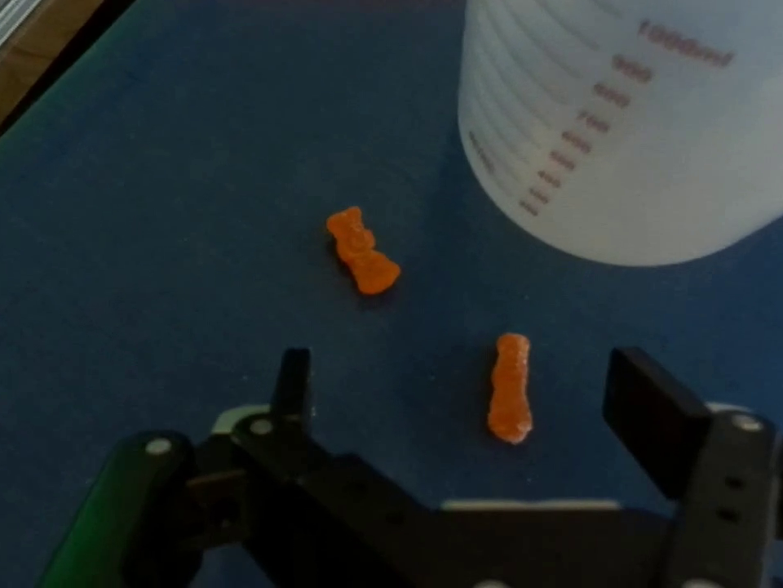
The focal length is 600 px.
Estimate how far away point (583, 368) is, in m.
0.179
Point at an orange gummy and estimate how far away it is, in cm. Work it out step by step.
Position in the image: (510, 391)
Opposite edges: (509, 333), (509, 443)
Size in the image = 443 - 333 = 110 px
Actual size: about 3.2 cm
Distance from the camera = focal length * actual size / size in the image = 600 * 3.2 / 110 = 17.5 cm
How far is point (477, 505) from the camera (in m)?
0.101
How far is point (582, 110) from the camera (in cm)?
11.7
